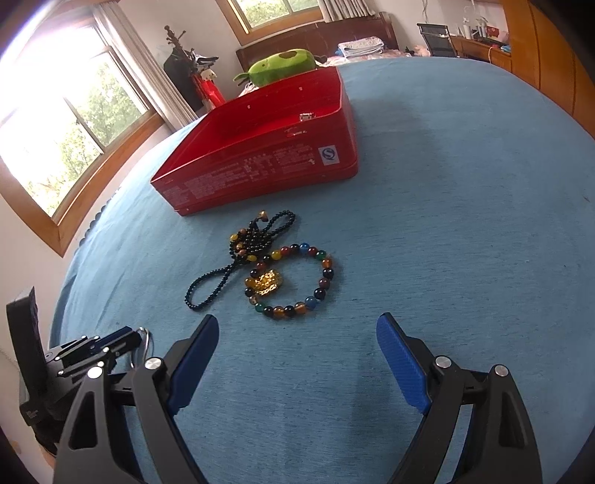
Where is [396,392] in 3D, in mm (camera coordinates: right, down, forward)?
(57, 79, 104)

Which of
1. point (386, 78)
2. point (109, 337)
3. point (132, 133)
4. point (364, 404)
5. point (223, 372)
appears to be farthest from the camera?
point (132, 133)

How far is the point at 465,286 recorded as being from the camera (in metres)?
0.119

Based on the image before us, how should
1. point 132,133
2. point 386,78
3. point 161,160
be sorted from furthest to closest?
point 132,133
point 161,160
point 386,78

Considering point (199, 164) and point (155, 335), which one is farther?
point (199, 164)

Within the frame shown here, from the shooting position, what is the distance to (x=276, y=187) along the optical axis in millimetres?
227

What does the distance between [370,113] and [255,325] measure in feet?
1.004

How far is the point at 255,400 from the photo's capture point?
0.128 m

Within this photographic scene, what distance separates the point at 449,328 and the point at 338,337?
0.233 ft

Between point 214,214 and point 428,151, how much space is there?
249 millimetres

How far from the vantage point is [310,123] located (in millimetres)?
164

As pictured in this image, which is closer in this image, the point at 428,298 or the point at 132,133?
the point at 428,298

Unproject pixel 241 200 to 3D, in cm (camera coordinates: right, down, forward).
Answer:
(-6.2, -6.1, 25.0)

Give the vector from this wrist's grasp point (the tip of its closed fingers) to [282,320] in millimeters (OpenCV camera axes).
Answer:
(-12, 10, 26)

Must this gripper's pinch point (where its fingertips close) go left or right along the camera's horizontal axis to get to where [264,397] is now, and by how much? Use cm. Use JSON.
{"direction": "left", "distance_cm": 2.3}

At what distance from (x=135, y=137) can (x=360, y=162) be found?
197.9 centimetres

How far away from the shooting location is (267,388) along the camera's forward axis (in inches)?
5.16

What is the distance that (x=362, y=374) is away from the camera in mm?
118

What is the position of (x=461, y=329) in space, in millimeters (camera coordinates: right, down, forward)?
(99, 46, 107)

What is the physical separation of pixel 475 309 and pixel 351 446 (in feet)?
0.367

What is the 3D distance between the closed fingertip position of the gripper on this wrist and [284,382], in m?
0.047

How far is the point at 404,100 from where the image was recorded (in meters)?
0.264

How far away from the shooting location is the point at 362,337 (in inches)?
5.11

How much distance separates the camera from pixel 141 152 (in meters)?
1.400

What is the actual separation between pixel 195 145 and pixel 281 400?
37.6 centimetres

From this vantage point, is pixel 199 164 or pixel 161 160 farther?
pixel 161 160

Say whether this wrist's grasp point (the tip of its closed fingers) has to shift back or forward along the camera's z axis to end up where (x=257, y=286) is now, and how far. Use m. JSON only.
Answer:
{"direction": "forward", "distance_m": 0.044}
